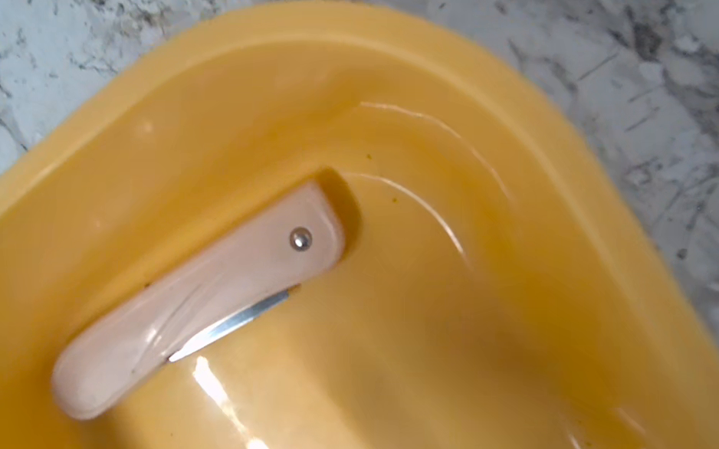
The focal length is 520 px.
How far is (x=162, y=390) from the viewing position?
144mm

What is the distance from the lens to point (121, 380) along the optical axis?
13.9 centimetres

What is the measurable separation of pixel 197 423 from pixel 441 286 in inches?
3.09

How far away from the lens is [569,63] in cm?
13.4

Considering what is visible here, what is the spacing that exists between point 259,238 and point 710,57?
110 millimetres

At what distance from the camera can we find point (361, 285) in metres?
0.137

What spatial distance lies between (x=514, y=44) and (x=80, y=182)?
10.4 centimetres

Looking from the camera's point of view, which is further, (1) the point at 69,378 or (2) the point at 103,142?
(1) the point at 69,378

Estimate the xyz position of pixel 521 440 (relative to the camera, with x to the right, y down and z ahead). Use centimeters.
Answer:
(3.9, 5.1, 13.3)

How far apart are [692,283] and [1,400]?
0.176 meters

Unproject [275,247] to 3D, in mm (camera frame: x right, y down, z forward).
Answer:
(-23, 6, 134)

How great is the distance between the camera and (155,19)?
0.145m

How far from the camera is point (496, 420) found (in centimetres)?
13.3

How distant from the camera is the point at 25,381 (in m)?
0.132

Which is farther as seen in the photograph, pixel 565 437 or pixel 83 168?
pixel 565 437

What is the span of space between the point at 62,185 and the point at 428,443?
0.105 metres

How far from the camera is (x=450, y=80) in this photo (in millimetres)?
79

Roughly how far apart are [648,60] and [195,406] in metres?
0.141

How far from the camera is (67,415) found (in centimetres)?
14.1

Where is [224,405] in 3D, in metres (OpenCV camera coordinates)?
(-0.039, 0.049, 0.142)
